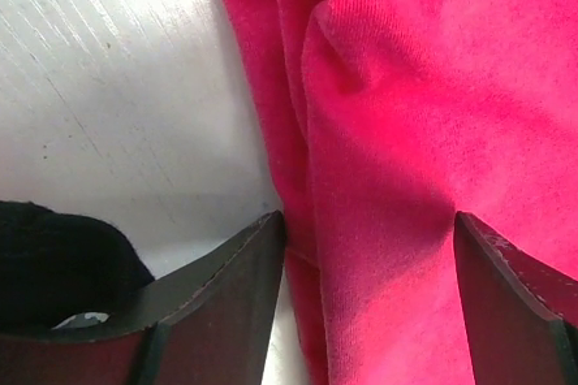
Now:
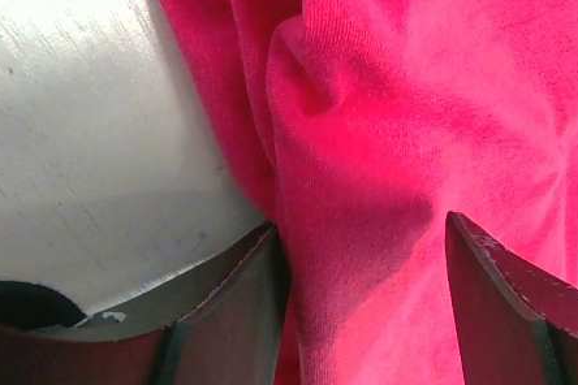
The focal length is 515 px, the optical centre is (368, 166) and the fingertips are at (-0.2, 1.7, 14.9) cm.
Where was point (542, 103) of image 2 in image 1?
out of view
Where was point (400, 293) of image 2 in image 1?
[432, 279]
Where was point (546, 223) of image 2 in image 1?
out of view
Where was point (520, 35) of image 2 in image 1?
[577, 28]
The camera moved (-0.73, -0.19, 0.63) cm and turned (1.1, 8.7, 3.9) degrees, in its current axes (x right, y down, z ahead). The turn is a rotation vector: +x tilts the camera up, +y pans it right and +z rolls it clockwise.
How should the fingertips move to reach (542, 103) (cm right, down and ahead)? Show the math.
Match in image 1: out of view, so can't triangulate
Depth ≈ 16.3 cm
Right of the camera = (x − centre x) × depth ÷ focal length = (542 − 368) × 16.3 ÷ 515 = 5.5 cm
Down from the camera = (y − centre y) × depth ÷ focal length = (103 − 166) × 16.3 ÷ 515 = -2.0 cm
Offset = (right, down, depth) − fingertips = (5.5, -2.0, 16.3) − (-0.2, 1.7, 14.9) = (5.7, -3.7, 1.4) cm
If I closed now, would that point be between the fingertips? no
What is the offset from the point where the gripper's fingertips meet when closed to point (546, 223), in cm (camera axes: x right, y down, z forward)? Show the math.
Match in image 1: out of view, so can't triangulate
Depth ≈ 19.0 cm
Right of the camera = (x − centre x) × depth ÷ focal length = (546 − 368) × 19.0 ÷ 515 = 6.6 cm
Down from the camera = (y − centre y) × depth ÷ focal length = (223 − 166) × 19.0 ÷ 515 = 2.1 cm
Offset = (right, down, depth) − fingertips = (6.6, 2.1, 19.0) − (-0.2, 1.7, 14.9) = (6.8, 0.4, 4.1) cm
If I closed now, would that point be between the fingertips? no
